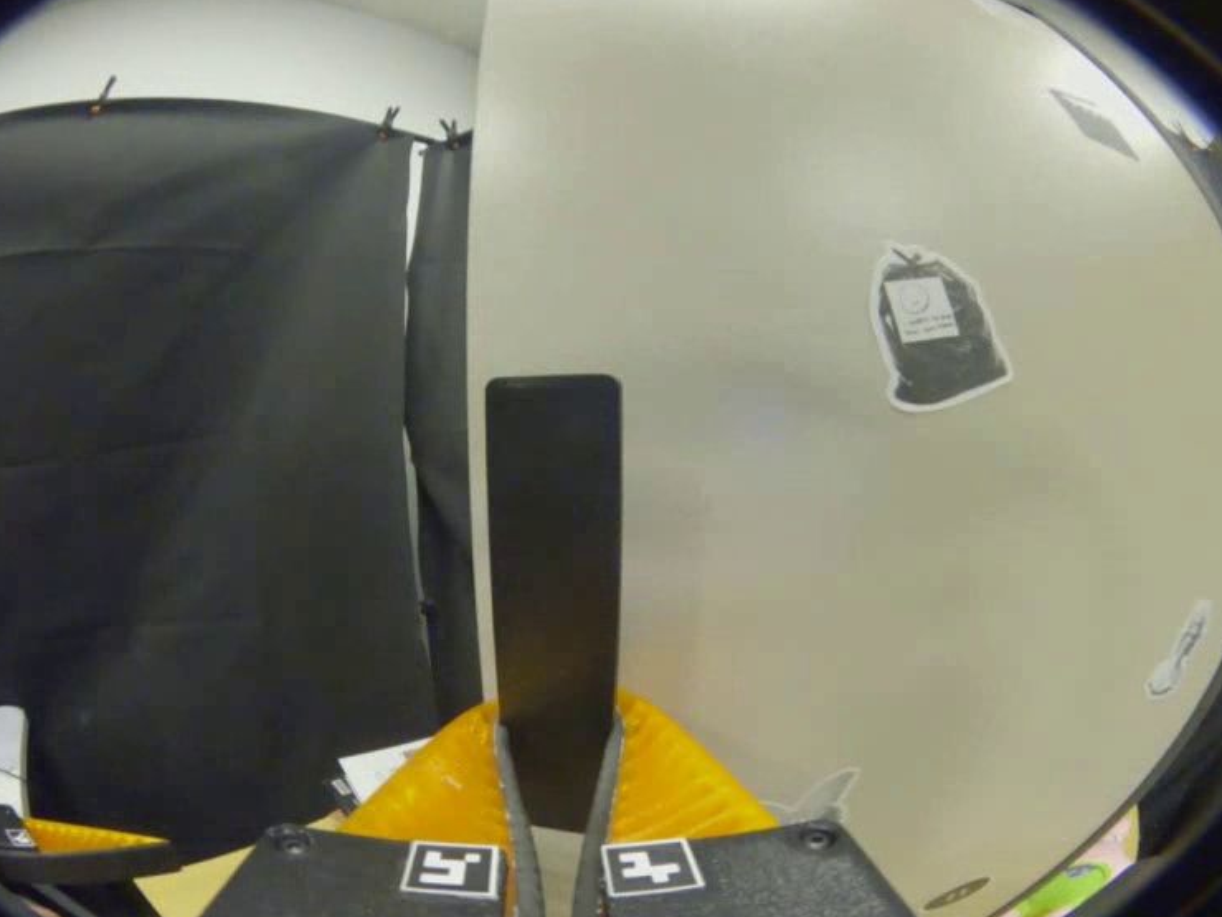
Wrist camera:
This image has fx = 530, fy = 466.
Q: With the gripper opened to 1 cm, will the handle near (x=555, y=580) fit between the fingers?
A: no
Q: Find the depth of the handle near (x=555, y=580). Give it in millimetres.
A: Depth: 110 mm.
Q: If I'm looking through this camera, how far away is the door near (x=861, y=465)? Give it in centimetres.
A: Roughly 11.6 cm.
